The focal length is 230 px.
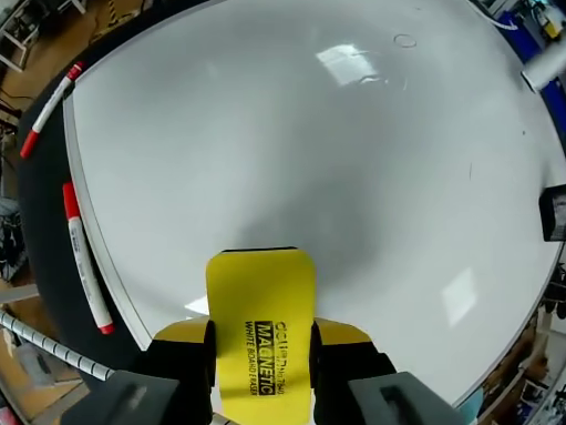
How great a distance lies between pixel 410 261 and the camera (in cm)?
16.7

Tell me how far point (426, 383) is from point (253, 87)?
0.327m

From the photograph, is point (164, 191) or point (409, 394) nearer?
point (409, 394)

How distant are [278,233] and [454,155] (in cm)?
18.9

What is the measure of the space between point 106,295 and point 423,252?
273 millimetres

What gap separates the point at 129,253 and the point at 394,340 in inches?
9.03

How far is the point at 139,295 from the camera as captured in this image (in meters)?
0.149

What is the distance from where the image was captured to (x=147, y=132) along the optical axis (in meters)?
0.163

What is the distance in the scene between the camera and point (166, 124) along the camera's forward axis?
0.539 feet

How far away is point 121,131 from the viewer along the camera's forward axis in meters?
0.161

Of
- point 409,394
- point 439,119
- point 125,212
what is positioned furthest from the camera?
point 439,119

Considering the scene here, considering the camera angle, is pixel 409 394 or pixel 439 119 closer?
pixel 409 394

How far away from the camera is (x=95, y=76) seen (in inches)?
6.49

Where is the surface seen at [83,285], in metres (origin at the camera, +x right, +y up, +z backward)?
(-0.172, -0.063, -0.141)

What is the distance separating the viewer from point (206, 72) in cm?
17.1

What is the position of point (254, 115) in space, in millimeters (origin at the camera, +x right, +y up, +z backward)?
(-21, 75, -169)

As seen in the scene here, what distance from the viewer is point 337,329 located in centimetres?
8.7

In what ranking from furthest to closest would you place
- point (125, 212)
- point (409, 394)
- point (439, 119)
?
point (439, 119), point (125, 212), point (409, 394)

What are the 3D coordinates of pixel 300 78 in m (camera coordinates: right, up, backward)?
(0.017, 0.114, -0.175)

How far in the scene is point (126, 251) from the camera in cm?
15.2

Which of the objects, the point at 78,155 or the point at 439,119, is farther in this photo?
the point at 439,119

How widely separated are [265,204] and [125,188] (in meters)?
0.115

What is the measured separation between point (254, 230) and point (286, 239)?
23 mm
